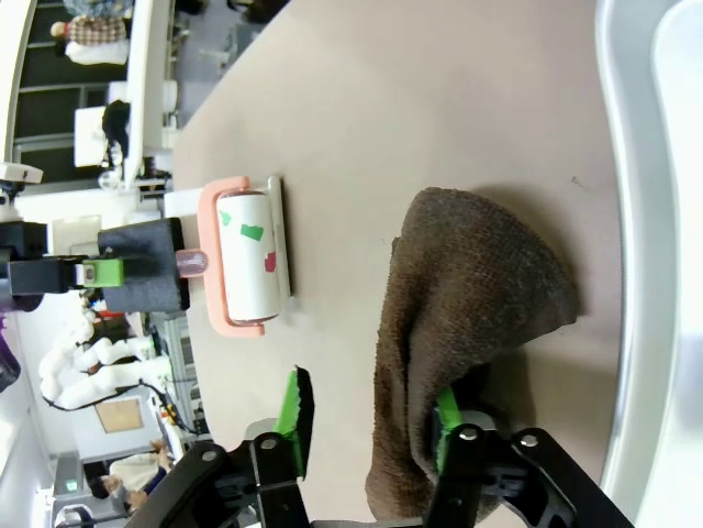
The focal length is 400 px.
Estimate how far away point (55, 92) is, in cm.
402.8
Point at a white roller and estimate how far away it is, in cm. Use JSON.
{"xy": [249, 259], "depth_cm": 31.9}
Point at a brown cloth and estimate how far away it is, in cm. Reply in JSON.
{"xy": [477, 288], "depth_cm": 12.1}
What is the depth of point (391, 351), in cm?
14.0
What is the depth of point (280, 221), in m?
0.341
